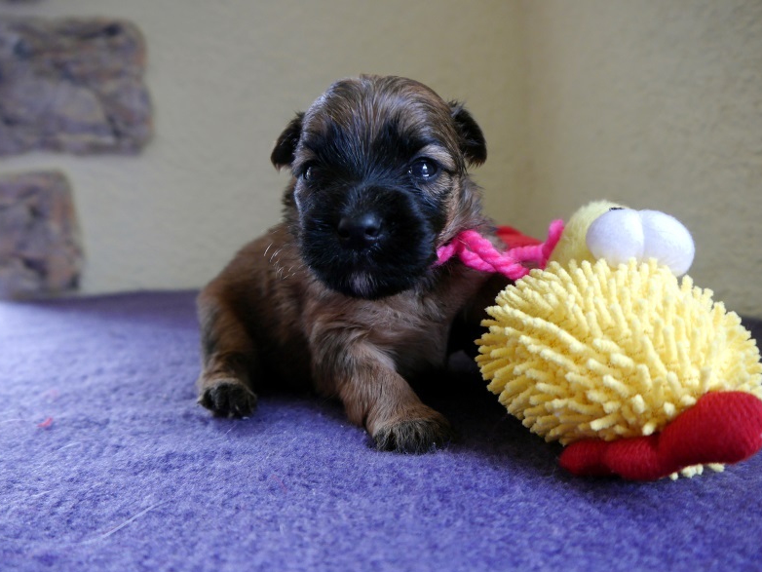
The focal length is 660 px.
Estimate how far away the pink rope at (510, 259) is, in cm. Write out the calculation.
Opposite edges: (436, 261), (555, 247)
Real size: about 4.8 cm
Size in the image = sqrt((555 - 436)^2 + (261 - 247)^2) = 120 px
Depth = focal length * real size / size in the image = 660 * 4.8 / 120 = 26.4 cm
